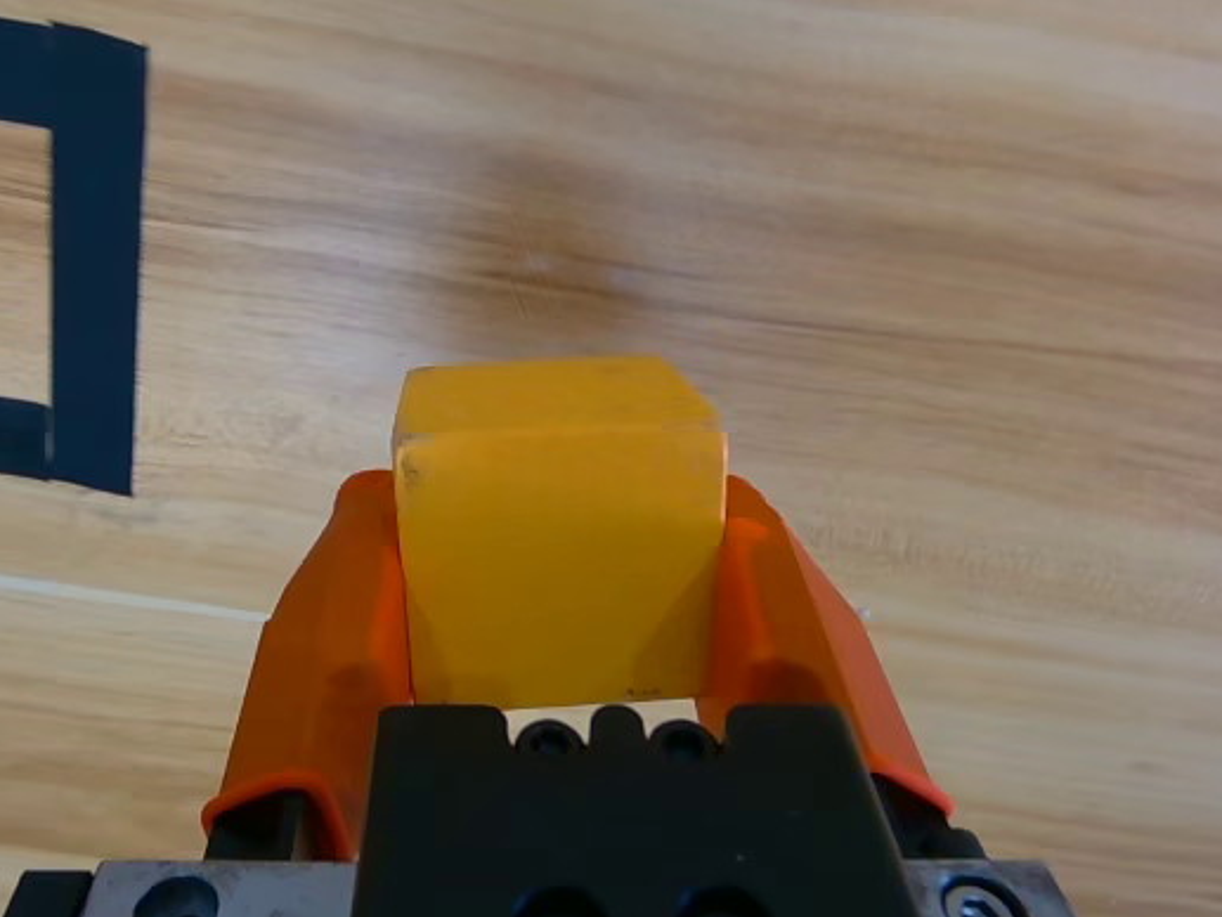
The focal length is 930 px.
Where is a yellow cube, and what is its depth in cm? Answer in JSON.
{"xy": [561, 485], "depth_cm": 11.3}
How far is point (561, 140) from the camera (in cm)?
19.4
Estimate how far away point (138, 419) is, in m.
0.216
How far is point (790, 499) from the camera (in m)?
0.226
